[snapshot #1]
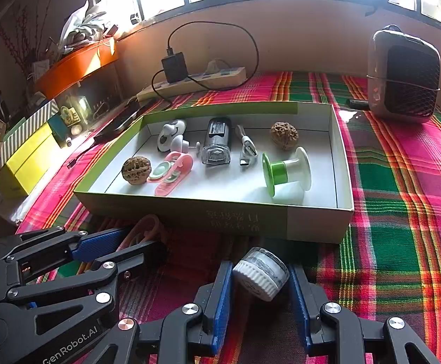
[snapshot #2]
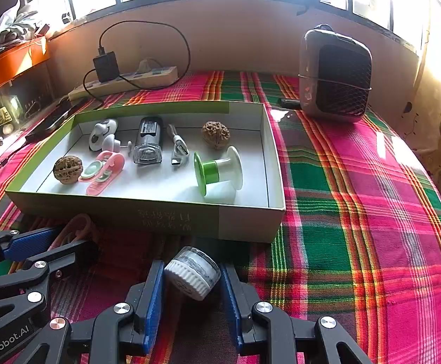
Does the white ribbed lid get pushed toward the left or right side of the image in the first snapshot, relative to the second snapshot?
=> Right.
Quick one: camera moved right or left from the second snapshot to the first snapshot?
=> Left.
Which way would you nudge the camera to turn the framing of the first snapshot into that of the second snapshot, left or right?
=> Right.
